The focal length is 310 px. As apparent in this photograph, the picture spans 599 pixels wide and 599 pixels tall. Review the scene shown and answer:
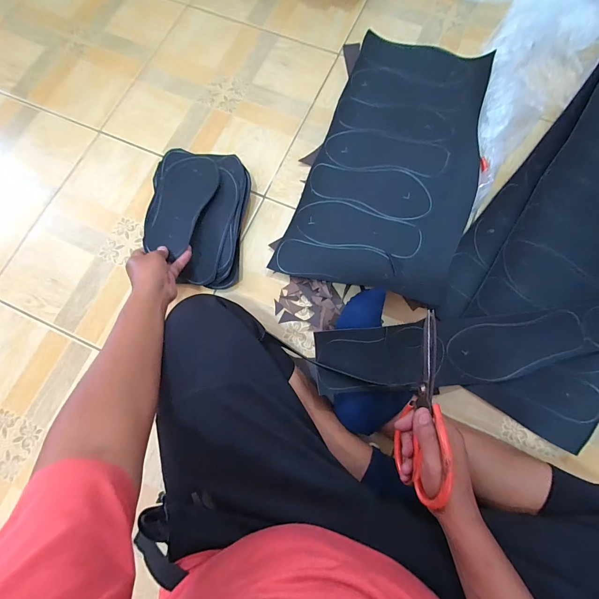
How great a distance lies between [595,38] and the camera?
0.693 m

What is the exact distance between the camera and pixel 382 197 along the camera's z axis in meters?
0.613

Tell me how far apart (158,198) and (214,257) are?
6.14 inches

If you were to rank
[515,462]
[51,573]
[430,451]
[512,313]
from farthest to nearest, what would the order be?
[512,313], [515,462], [430,451], [51,573]

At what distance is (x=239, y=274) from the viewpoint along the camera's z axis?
57.9cm

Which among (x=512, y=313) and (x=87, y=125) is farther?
(x=87, y=125)

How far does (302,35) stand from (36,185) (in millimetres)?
671

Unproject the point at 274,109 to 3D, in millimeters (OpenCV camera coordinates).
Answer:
(-55, -416, 673)

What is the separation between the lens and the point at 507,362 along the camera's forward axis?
0.527m

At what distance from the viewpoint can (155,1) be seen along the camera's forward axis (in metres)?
0.744

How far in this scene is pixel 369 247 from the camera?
594mm

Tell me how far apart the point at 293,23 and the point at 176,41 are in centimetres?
27.6

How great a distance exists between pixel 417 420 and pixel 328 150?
0.532 metres

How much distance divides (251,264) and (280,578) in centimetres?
45.3

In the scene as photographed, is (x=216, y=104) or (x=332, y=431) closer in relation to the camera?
(x=332, y=431)

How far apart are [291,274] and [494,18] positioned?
77.9cm

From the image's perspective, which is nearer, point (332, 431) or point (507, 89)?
point (332, 431)

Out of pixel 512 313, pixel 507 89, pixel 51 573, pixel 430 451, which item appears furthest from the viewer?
pixel 507 89

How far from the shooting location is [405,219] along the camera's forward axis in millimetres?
593

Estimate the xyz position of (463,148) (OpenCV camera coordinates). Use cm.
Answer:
(31.9, -29.4, 59.5)

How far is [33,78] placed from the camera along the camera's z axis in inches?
27.23

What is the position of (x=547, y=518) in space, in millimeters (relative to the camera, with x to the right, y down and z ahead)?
(302, 267, 374)

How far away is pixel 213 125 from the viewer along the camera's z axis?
0.662 m
